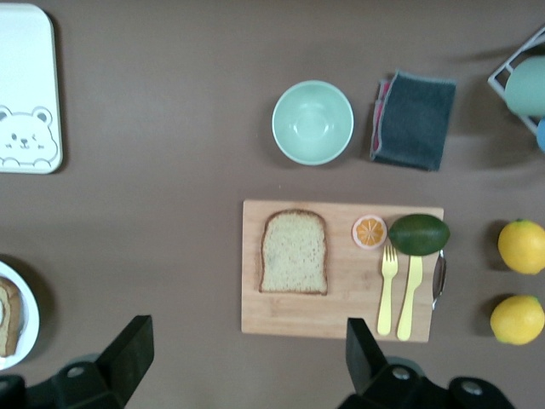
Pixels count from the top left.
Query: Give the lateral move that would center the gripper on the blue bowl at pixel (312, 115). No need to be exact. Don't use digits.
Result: seven centimetres right
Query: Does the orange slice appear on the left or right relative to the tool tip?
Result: right
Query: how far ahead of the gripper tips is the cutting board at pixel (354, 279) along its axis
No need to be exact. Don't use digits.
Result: thirty-eight centimetres
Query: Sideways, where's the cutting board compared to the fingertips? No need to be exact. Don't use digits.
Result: fifteen centimetres right
